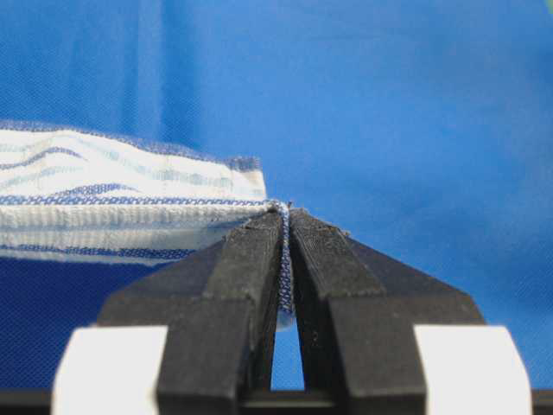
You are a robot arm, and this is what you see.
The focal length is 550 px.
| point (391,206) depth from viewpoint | 27.8 cm |
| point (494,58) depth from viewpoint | 32.7 cm |
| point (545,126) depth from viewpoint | 31.6 cm |
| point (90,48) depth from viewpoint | 27.1 cm |
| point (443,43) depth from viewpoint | 32.3 cm |
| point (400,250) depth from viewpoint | 27.0 cm |
